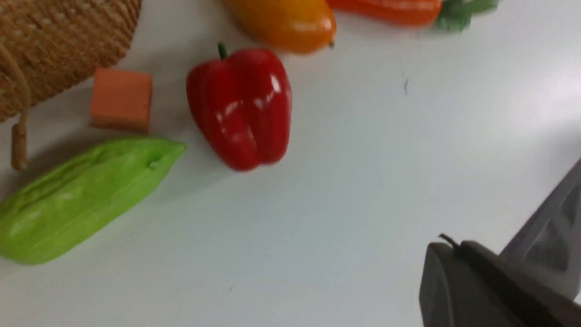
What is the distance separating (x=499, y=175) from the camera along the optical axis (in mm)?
394

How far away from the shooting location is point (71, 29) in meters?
0.230

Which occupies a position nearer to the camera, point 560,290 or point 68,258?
point 68,258

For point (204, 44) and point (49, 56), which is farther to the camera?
point (204, 44)

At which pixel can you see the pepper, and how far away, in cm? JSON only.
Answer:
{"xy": [240, 106], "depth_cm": 27.6}

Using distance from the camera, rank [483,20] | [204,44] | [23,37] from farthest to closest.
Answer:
[483,20], [204,44], [23,37]

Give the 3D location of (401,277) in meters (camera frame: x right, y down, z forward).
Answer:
(0.090, 0.090, 0.342)

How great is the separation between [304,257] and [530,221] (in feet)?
0.741

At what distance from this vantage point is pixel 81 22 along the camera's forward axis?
23.0 centimetres

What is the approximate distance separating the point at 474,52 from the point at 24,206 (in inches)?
15.99

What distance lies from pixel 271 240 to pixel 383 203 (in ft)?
0.342

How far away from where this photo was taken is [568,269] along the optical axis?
388mm

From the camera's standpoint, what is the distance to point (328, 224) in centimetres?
33.5

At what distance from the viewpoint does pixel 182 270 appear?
0.298 meters

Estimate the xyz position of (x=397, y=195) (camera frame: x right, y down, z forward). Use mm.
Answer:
(91, 23, 359)

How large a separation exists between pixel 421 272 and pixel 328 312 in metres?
0.089

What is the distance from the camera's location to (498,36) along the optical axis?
1.407 ft

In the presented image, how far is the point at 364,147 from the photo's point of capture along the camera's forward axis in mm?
362
